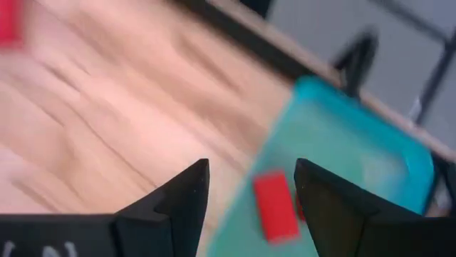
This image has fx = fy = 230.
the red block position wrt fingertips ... Right by 3 cm, down by 8 cm and forward by 8 cm
